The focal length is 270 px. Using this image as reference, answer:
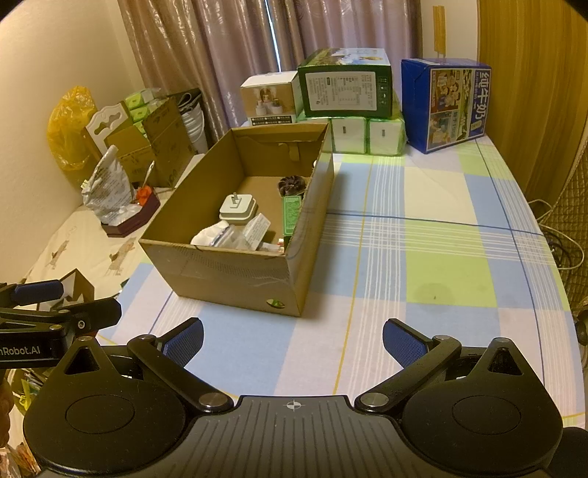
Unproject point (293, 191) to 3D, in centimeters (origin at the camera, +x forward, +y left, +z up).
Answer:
(50.8, 0.1, 11.9)

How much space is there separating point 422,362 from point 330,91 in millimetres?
601

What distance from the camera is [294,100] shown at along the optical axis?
1.961 feet

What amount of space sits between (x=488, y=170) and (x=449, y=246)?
0.31 metres

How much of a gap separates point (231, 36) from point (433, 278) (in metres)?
1.70

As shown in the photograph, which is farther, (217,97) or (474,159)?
(217,97)

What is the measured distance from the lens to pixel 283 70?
1355 millimetres

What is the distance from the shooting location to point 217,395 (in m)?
0.06

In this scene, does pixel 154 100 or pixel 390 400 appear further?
pixel 154 100

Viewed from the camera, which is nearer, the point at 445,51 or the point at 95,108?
the point at 445,51

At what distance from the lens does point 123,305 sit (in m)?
0.43

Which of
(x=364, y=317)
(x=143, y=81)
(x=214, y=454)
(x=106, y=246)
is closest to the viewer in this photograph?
(x=214, y=454)

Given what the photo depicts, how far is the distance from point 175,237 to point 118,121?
4.597 feet

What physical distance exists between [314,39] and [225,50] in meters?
0.55

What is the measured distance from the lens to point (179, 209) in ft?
1.36

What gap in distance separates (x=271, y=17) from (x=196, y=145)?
93.4cm

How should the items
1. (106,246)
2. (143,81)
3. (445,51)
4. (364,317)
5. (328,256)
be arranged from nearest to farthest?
1. (364,317)
2. (328,256)
3. (445,51)
4. (106,246)
5. (143,81)

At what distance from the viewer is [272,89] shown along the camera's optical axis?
0.58 metres

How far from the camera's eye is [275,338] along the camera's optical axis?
357 mm

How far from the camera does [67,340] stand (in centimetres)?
10.9

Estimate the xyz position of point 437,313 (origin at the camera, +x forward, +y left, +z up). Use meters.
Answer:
(0.339, -0.200, -0.083)

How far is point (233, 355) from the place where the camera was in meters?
0.35

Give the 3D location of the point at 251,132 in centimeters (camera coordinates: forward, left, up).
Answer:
(53.3, 8.8, 25.4)
